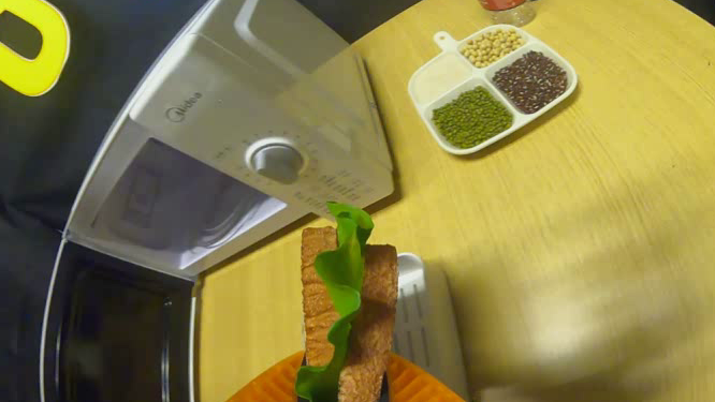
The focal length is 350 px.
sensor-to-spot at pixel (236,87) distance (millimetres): 201
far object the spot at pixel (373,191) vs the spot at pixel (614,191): spot at pixel (373,191)
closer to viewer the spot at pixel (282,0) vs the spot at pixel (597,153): spot at pixel (597,153)
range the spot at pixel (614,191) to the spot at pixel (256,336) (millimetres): 416
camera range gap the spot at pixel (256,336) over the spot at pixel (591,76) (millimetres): 146
